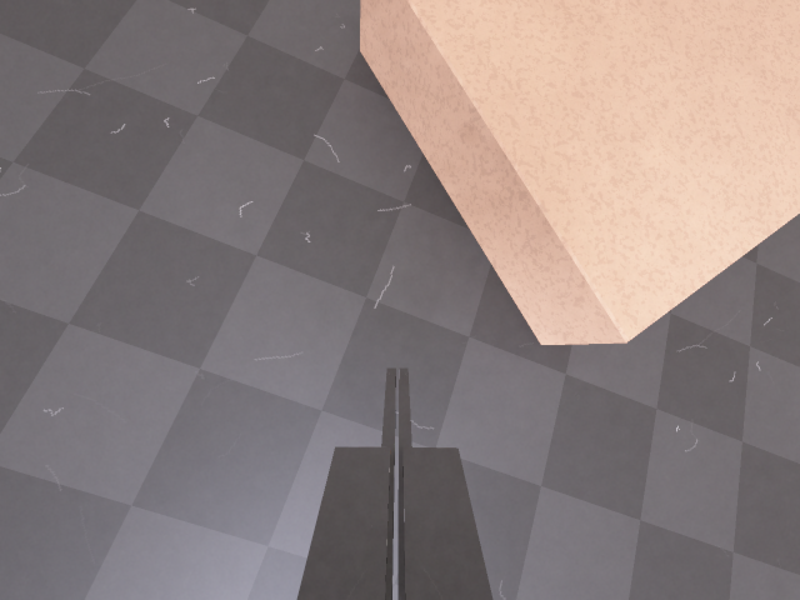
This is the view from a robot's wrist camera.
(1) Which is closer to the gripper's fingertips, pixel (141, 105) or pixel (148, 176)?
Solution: pixel (148, 176)
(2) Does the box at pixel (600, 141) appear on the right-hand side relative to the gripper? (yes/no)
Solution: yes
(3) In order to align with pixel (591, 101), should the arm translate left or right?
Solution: right
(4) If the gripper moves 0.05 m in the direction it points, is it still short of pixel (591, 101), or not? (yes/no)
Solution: no
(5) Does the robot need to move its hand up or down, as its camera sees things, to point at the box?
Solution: up
